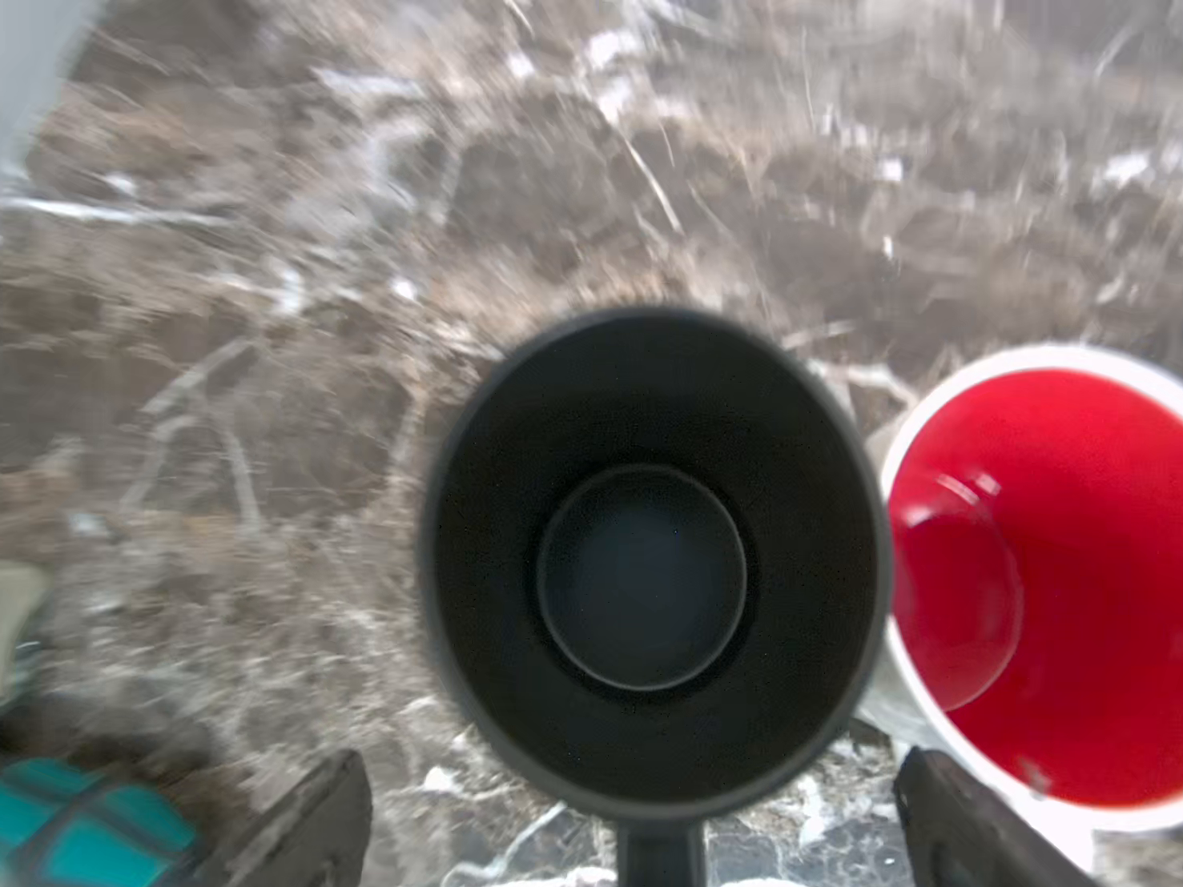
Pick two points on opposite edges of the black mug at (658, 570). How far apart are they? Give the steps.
Actual size ≈ 7.9 cm
Endpoints: (516, 351), (793, 777)
Apparent size = √((793 - 516)² + (777 - 351)²) = 508 px
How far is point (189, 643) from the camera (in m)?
0.18
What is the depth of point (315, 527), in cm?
18.6
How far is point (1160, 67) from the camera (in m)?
0.23
